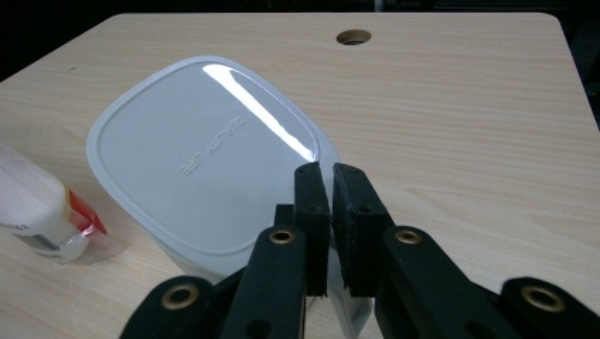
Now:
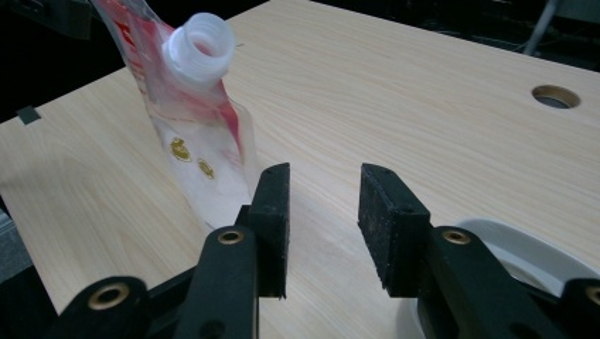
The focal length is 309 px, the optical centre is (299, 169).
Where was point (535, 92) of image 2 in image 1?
[341, 38]
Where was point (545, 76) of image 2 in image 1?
[345, 24]
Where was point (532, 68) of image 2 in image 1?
[336, 20]
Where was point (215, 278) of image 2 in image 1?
on the gripper
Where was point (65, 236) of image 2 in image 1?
out of view
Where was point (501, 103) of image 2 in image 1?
[313, 53]
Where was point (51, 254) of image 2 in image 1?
out of view
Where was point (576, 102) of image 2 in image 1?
[369, 37]
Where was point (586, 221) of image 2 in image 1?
[377, 119]
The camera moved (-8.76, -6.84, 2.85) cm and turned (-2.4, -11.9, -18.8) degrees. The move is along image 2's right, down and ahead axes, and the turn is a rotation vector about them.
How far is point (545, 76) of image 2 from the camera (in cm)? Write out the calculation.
Match in image 1: (345, 24)
Lens distortion: small
Corrected for the turn = (345, 24) rotated by (2.4, 11.9, 18.8) degrees = (466, 33)
Parallax in x = 466 − 545 = -79 px
Pixels from centre = 466 − 299 = 167 px
Depth = (focal length × move right − pixels from centre × move ahead) / parallax = (309 × (-8.76) − 167 × 2.85) / (-79) = (-2706.84 − 475.95) / (-79) = -3182.79 / (-79) = 40.3 cm
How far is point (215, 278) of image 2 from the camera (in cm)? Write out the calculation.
Match in image 1: it moves with the camera, so can't triangulate
Depth ≈ 5.7 cm
